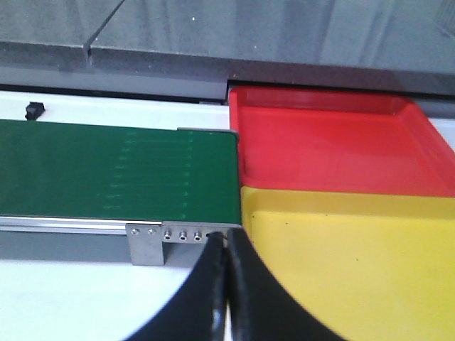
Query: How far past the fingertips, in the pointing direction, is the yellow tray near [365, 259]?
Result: 0.236m
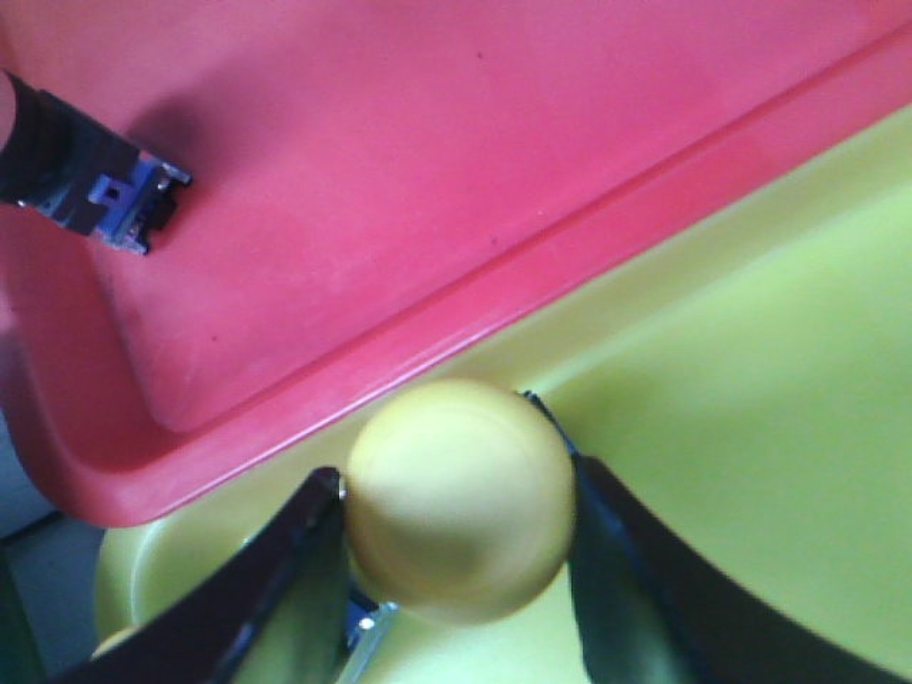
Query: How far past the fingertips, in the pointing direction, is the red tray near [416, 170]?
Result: 0.113m
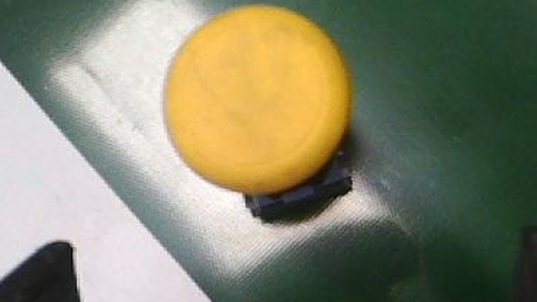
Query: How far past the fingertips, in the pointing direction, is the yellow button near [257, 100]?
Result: 0.040m
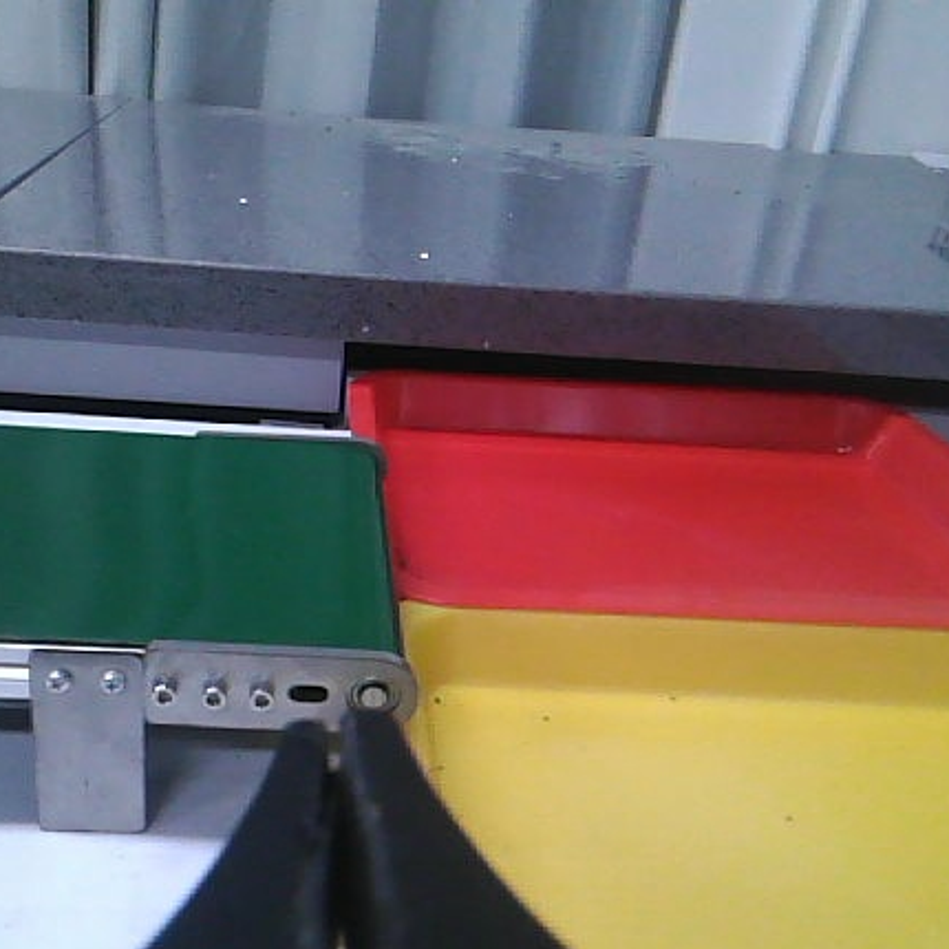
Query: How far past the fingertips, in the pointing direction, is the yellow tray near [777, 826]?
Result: 0.207m
